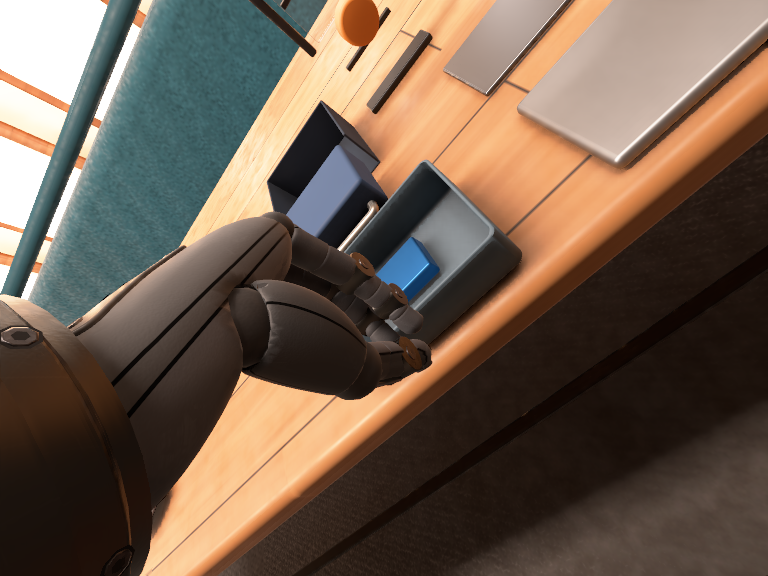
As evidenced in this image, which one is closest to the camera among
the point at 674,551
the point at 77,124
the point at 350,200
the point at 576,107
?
the point at 576,107

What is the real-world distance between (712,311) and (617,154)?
2.575 ft

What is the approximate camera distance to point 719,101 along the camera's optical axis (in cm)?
21.1

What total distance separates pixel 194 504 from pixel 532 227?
1.951 ft

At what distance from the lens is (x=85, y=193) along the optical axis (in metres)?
1.653

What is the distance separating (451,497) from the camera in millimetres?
1033

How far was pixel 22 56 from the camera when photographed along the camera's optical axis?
5.438ft

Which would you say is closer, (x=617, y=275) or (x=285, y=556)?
(x=617, y=275)

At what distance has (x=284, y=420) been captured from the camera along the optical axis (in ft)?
1.385

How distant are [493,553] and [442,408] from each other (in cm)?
39.2

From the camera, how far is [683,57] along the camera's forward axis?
222mm

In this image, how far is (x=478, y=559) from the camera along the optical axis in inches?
36.60

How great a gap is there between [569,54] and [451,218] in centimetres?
16.0

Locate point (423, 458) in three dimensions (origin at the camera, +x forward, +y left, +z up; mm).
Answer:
(1138, -130, -560)

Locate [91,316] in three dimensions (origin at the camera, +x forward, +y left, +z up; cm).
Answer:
(6.2, 5.3, -0.5)

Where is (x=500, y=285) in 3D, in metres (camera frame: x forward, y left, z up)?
(0.275, -0.093, 0.002)

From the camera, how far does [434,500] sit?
1067 millimetres

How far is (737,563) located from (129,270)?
2563 mm

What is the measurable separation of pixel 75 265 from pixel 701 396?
2603mm

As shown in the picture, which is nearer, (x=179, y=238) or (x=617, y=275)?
(x=617, y=275)

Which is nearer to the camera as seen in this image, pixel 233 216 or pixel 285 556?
pixel 233 216

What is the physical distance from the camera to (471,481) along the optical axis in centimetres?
100.7

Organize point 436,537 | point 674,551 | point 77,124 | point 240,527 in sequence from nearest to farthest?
point 240,527
point 674,551
point 436,537
point 77,124
